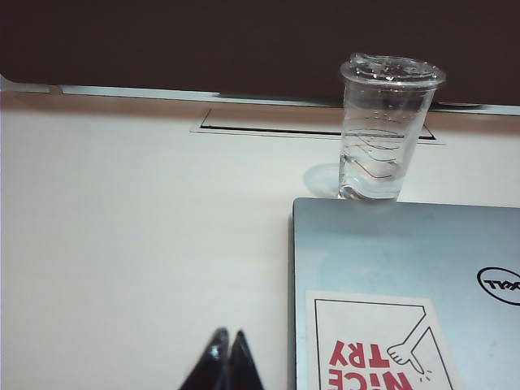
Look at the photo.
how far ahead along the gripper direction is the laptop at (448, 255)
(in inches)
7.3
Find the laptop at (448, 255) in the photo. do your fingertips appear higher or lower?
lower
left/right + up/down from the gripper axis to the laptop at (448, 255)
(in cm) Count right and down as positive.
[16.1, 11.6]
